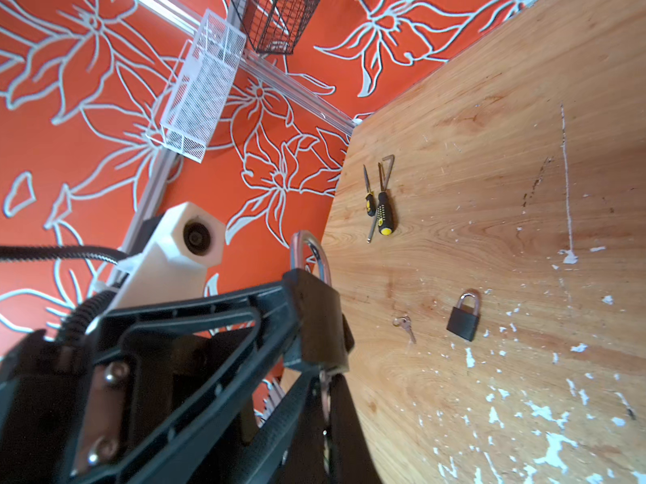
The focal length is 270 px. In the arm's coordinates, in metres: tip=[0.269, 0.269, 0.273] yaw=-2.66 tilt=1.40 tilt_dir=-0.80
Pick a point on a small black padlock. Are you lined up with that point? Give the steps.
Small black padlock: pixel (462, 325)
Going straight down, the gripper lands at: (325, 388)
Gap right in the picture ≈ -0.086 m, ignoring height (the point only appears right of the landing spot because of the viewpoint)
Gap up in the picture ≈ 0.120 m
Picture right, in the arm's axes = (cos(yaw), sin(yaw)) = (cos(-2.66), sin(-2.66)) = (-0.886, -0.463)
Picture up, in the arm's axes = (-sin(yaw), cos(yaw)) = (0.463, -0.886)
Move = gap right * picture right + gap up * picture up = -0.086 * (-0.886, -0.463) + 0.120 * (0.463, -0.886) = (0.132, -0.067) m
Goal = tip + move = (0.269, 0.269) + (0.132, -0.067) = (0.401, 0.202) m
Distance to move = sqrt(0.132^2 + (-0.067)^2) = 0.148 m
Lined up (within 0.02 m)? 0.148 >= 0.02, so no
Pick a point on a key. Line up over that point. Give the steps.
Key: pixel (402, 321)
Going straight down, the gripper lands at: (325, 388)
Gap right in the picture ≈ -0.180 m, ignoring height (the point only appears right of the landing spot because of the viewpoint)
Gap up in the picture ≈ 0.167 m
Picture right, in the arm's axes = (cos(yaw), sin(yaw)) = (cos(-2.66), sin(-2.66)) = (-0.886, -0.463)
Picture up, in the arm's axes = (-sin(yaw), cos(yaw)) = (0.463, -0.886)
Move = gap right * picture right + gap up * picture up = -0.180 * (-0.886, -0.463) + 0.167 * (0.463, -0.886) = (0.237, -0.065) m
Goal = tip + move = (0.269, 0.269) + (0.237, -0.065) = (0.506, 0.204) m
Distance to move = sqrt(0.237^2 + (-0.065)^2) = 0.246 m
Lined up before the move (within 0.02 m)? 0.246 >= 0.02, so no
